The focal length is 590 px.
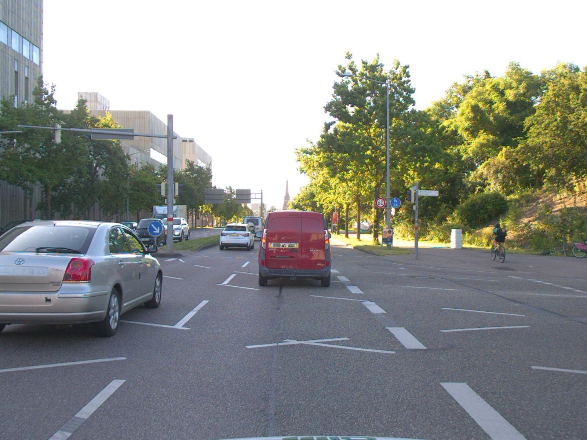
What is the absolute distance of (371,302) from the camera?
36.9 ft

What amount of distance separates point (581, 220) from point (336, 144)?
15.3 m

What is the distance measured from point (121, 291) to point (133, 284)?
0.61 metres

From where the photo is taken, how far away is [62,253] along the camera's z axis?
671 cm

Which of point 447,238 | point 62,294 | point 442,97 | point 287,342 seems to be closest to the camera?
point 62,294

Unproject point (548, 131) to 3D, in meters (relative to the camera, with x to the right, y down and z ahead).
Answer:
(15.99, -5.29, 37.02)

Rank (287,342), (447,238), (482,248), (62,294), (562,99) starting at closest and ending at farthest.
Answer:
1. (62,294)
2. (287,342)
3. (482,248)
4. (562,99)
5. (447,238)

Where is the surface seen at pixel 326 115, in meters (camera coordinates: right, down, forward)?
(2.24, -6.83, 40.42)

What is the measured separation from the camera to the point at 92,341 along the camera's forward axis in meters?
7.08

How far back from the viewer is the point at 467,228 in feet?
137

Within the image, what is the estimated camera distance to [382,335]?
7.94m

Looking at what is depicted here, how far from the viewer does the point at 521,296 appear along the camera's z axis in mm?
12634

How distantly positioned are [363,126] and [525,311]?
100 ft

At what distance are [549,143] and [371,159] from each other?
10869 millimetres

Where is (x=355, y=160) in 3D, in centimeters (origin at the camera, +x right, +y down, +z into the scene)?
(424, -393, 4071)

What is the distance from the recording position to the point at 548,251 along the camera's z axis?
29.9 meters

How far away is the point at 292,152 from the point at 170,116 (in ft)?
70.6

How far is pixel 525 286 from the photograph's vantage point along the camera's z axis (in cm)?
1481

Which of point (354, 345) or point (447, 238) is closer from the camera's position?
point (354, 345)

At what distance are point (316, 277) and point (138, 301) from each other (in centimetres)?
544

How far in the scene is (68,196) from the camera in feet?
189

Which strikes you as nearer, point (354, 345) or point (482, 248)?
point (354, 345)
